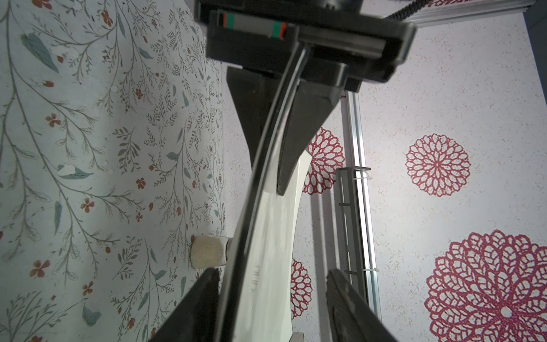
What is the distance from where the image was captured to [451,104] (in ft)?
1.96

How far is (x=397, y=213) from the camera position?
59.5cm

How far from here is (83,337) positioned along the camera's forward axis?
0.713 ft

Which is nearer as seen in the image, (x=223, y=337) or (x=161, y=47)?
(x=223, y=337)

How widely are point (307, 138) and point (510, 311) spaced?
814mm

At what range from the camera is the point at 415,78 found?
2.024 ft

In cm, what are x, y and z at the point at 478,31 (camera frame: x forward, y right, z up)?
(60.2, 62.3, 39.7)

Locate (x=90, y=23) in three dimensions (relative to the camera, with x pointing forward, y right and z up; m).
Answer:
(0.238, -0.219, 0.166)

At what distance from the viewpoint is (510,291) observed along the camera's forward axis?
540mm

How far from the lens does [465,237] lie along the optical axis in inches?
22.24

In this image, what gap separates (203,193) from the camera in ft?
1.62

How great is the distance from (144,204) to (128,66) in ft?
0.63

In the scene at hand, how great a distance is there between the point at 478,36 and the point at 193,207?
3.053ft

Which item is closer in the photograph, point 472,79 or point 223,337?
point 223,337

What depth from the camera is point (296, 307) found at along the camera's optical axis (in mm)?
621

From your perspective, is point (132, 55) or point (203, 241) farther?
point (203, 241)

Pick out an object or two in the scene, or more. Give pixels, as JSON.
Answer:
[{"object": "plate", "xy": [265, 271]}]

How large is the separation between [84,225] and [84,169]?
0.186 feet
